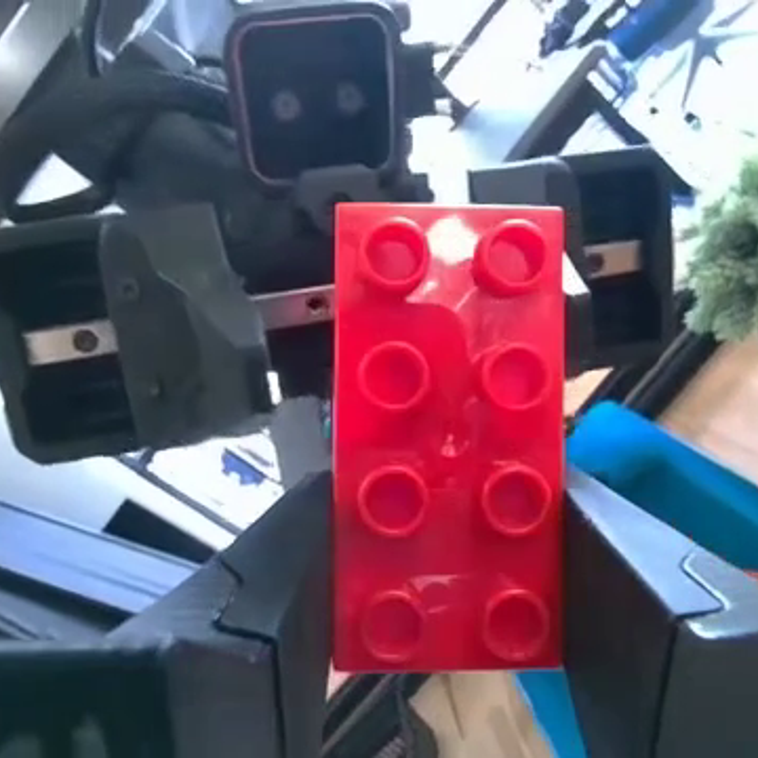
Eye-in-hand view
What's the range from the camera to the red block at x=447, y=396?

The depth is 94 millimeters.

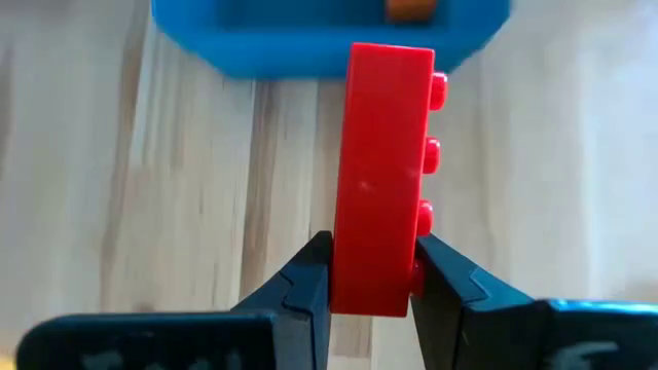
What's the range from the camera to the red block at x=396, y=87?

The depth is 77 millimeters.

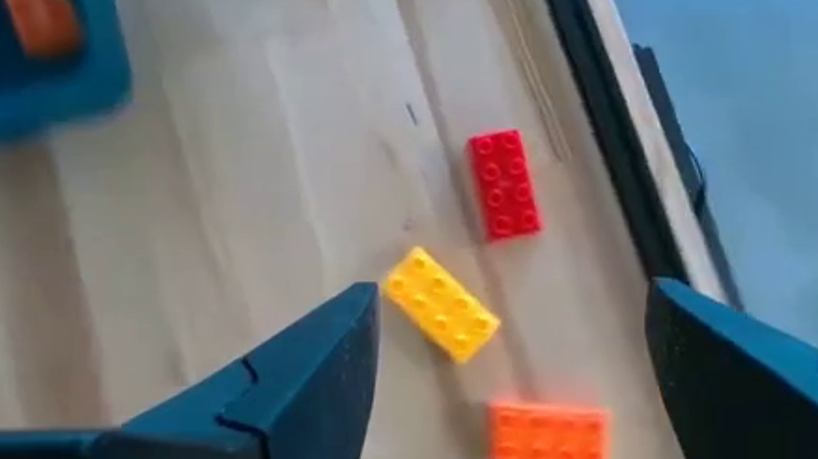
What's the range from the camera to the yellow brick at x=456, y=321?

The depth is 341 millimeters.

